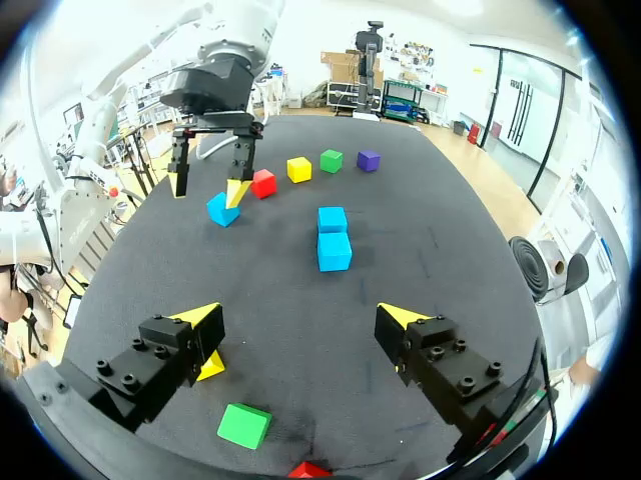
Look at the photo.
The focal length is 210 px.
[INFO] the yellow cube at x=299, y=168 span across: 4.1 centimetres
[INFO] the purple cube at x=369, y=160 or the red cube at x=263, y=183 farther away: the purple cube
